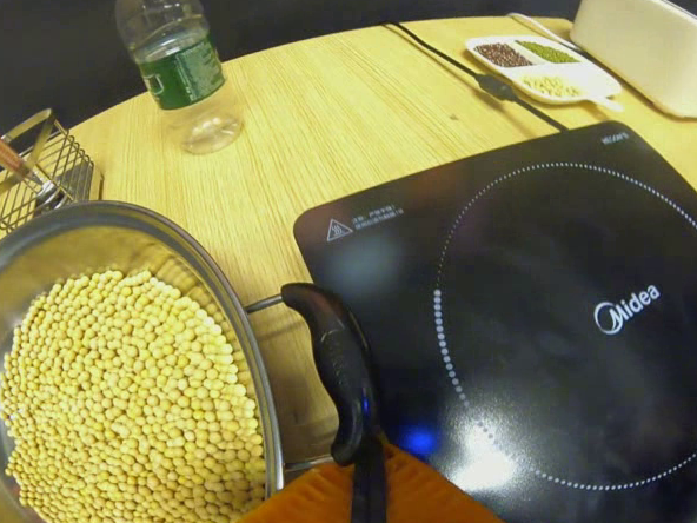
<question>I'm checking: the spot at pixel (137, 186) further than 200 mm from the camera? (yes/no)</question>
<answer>Yes.</answer>
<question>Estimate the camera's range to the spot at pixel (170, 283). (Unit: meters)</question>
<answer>The camera is 0.203 m from the spot at pixel (170, 283).</answer>
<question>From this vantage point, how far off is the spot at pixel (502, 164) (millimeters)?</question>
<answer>Depth: 200 mm.</answer>
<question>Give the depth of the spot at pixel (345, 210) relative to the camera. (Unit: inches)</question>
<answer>7.7 in.</answer>
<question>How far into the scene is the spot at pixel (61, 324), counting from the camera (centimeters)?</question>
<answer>It's about 19.5 cm away.</answer>
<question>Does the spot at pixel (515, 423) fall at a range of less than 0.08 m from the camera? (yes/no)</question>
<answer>No.</answer>
